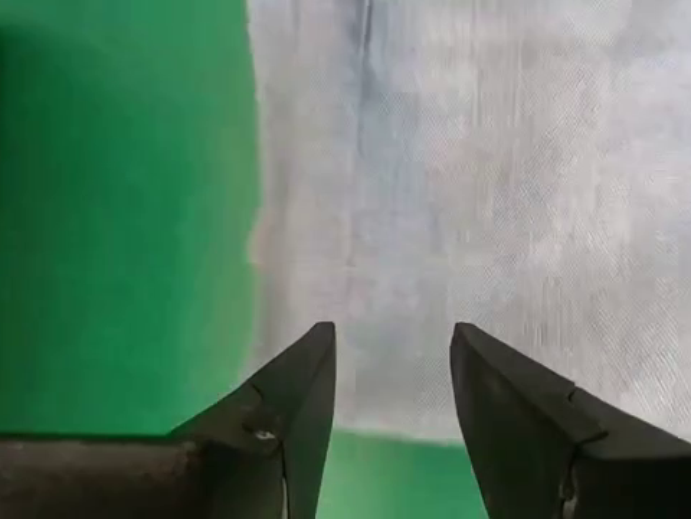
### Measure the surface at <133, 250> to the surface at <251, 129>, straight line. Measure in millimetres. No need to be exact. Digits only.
80

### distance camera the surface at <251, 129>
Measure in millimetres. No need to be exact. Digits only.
218

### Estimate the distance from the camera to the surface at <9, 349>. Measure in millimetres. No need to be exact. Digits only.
219

